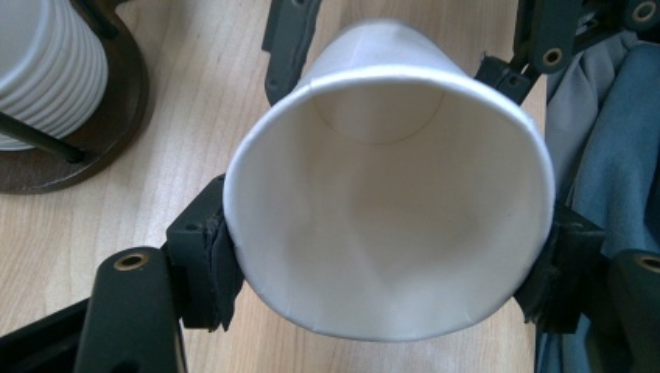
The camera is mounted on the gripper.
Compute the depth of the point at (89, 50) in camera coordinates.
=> 5.8 in
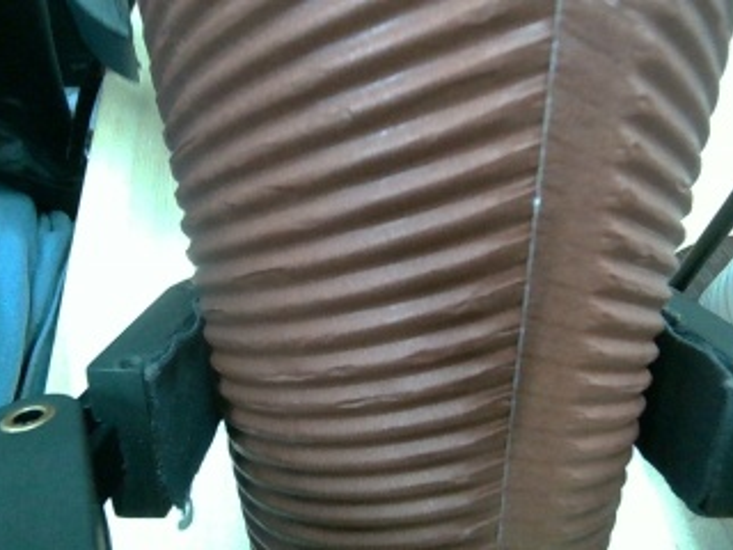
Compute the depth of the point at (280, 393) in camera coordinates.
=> 2.4 in
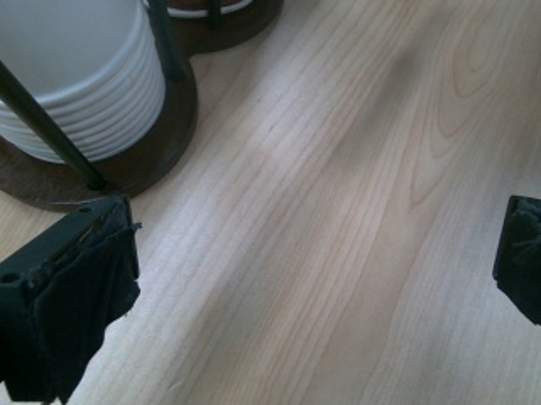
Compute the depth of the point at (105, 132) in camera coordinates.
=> 5.8 in
